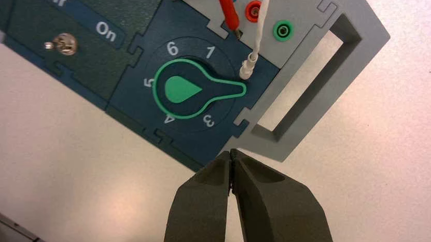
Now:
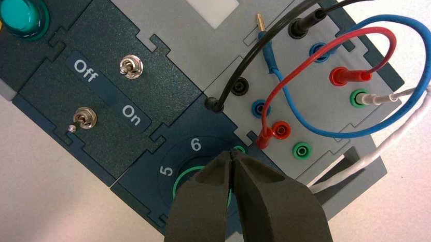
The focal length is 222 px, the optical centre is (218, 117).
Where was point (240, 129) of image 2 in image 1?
[212, 21]
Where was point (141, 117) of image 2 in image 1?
[115, 31]
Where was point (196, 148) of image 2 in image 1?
[173, 52]
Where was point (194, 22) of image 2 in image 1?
out of view
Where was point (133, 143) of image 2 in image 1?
[114, 60]
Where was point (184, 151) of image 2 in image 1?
[163, 57]
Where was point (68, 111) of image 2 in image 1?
[51, 41]
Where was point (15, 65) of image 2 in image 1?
out of view
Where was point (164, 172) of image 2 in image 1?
[149, 84]
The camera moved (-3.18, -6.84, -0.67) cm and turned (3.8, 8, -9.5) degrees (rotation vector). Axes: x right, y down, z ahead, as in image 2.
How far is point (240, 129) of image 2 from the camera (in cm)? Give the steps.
Same point in image 1: (212, 21)
Lens distortion: small
Without the rotation = (212, 21) rotated by (-3.8, -8, 9.5) degrees = (196, 35)
Parallax in y = 35 − 129 = -94 px
Pixels from centre = 35 − 117 = -82 px
Depth = (focal length × move down − pixels from centre × move ahead) / parallax = (222 × (-6.84) − (-82) × (-0.67)) / (-94) = (-1518.48 − 54.94) / (-94) = -1573.42 / (-94) = 16.7 cm
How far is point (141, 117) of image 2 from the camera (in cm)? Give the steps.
Same point in image 1: (115, 31)
Lens distortion: small
Without the rotation = (115, 31) rotated by (-3.8, -8, 9.5) degrees = (94, 23)
Parallax in y = 23 − 117 = -94 px
Pixels from centre = 23 − 117 = -94 px
Depth = (focal length × move down − pixels from centre × move ahead) / parallax = (222 × (-6.84) − (-94) × (-0.67)) / (-94) = (-1518.48 − 62.98) / (-94) = -1581.46 / (-94) = 16.8 cm
